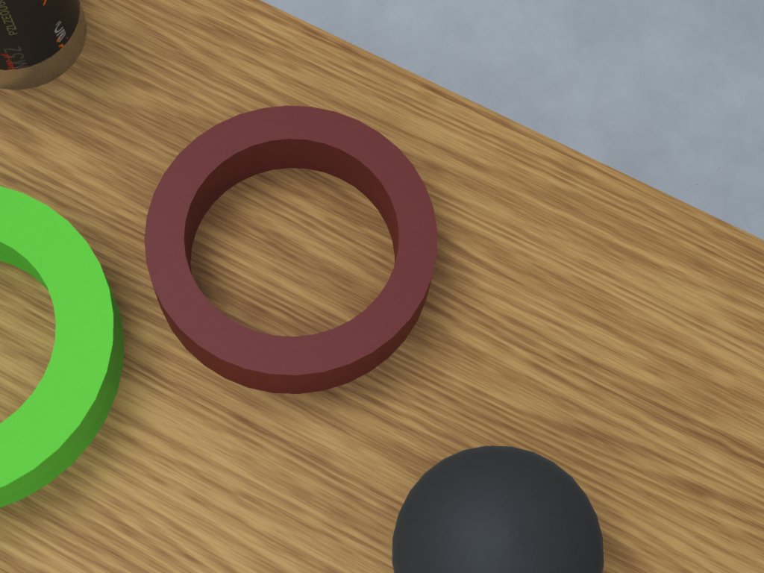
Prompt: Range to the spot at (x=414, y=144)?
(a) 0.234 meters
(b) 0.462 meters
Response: (b)

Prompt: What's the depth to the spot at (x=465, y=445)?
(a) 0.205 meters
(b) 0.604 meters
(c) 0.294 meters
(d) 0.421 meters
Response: (d)

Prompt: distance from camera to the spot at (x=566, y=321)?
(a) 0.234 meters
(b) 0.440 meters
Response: (b)

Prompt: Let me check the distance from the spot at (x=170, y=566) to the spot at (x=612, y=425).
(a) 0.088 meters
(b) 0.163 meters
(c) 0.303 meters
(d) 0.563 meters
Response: (b)

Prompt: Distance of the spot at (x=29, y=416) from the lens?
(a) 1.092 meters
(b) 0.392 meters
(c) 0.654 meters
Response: (b)

